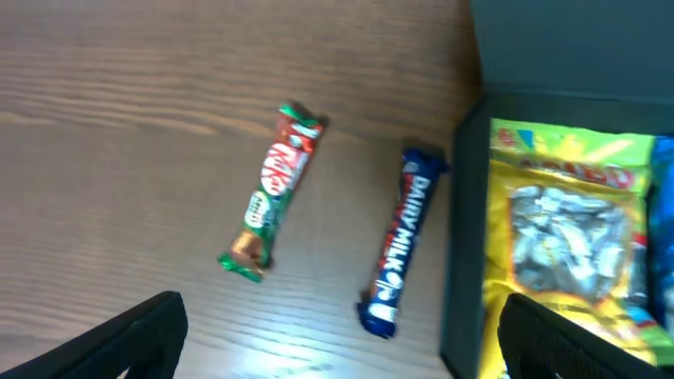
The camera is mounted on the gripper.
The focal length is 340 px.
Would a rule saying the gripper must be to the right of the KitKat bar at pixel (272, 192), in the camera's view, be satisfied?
yes
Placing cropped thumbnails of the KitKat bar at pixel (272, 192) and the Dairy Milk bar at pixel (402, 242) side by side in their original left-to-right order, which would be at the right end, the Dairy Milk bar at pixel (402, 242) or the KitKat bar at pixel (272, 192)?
the Dairy Milk bar
